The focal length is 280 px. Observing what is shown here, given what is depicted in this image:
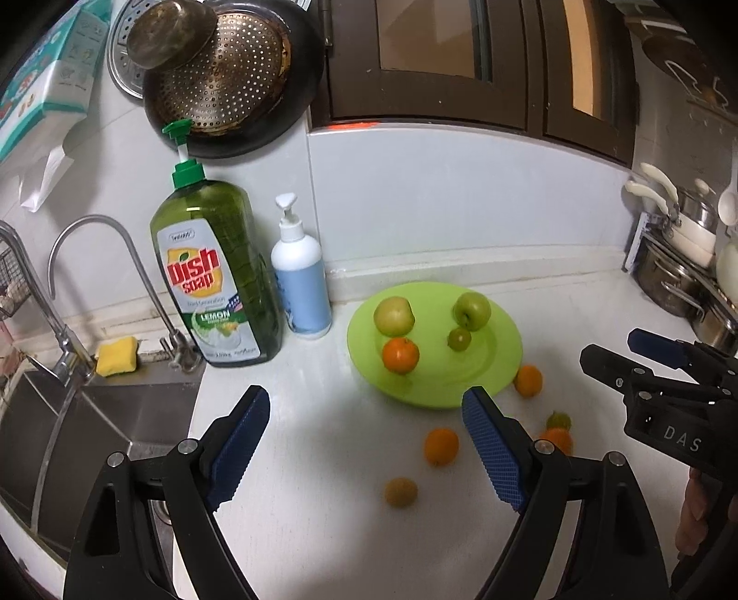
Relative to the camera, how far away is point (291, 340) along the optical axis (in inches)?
14.72

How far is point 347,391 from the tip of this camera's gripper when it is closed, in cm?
18.4

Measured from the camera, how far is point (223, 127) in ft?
0.76

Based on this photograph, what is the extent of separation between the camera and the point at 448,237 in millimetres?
411

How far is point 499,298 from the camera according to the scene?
1.393 ft

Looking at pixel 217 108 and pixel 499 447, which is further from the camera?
pixel 217 108

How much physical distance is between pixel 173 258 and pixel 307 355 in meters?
0.20

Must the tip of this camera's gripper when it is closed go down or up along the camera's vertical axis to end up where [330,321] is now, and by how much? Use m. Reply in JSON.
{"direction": "up", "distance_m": 0.024}

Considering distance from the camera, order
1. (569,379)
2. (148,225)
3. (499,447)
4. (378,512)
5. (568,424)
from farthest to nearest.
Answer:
(148,225), (569,379), (568,424), (378,512), (499,447)

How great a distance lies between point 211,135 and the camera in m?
0.24

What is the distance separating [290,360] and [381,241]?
208mm

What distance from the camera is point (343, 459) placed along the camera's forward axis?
24.3 cm

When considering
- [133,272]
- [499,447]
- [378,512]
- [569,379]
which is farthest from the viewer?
[133,272]

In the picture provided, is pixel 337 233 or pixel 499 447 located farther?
pixel 337 233

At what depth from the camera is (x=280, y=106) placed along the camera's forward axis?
237 mm

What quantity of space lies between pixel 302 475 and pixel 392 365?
0.15 m

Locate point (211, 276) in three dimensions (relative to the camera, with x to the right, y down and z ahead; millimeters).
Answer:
(-153, -37, 249)

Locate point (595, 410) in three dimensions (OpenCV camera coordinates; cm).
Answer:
(27.9, 11.7, 24.4)

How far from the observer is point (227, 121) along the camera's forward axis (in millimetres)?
228

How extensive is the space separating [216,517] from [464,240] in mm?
483

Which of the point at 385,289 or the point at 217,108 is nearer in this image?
the point at 217,108

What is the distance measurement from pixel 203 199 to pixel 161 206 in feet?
0.17

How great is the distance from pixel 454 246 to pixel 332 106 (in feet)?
0.93

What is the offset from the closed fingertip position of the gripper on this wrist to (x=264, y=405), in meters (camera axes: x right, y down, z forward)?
(-0.040, 0.001, -0.028)

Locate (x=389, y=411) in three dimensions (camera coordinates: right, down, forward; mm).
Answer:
(26, 102, 282)

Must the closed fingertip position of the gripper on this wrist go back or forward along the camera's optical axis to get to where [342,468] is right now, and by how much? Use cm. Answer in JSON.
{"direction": "forward", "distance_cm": 10.4}

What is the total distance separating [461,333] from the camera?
0.32m
